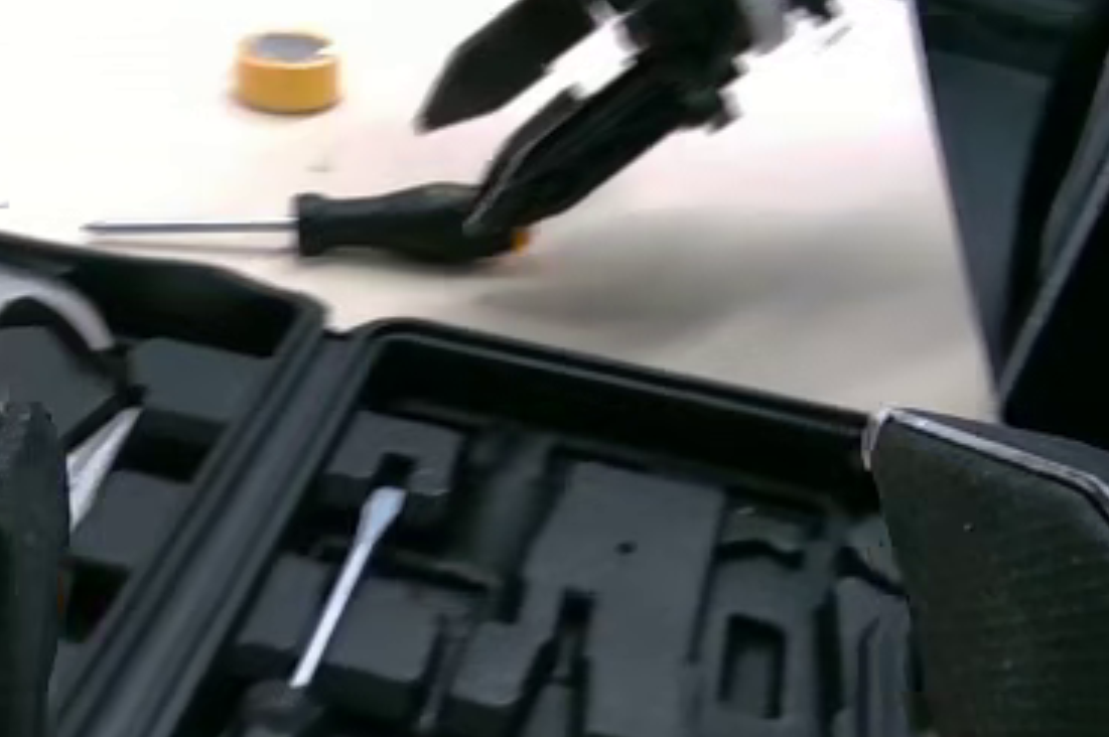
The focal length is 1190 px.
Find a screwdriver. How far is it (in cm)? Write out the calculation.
Position in the image: (412, 222)
Opposite edges: (89, 225), (463, 225)
Size in pixels = 463 - 89 = 374 px
Real size: about 13.4 cm
Distance from the camera = focal length * real size / size in pixels = 1190 * 13.4 / 374 = 42.6 cm
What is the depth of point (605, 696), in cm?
25.1
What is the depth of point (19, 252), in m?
0.357
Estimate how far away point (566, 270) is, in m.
0.416
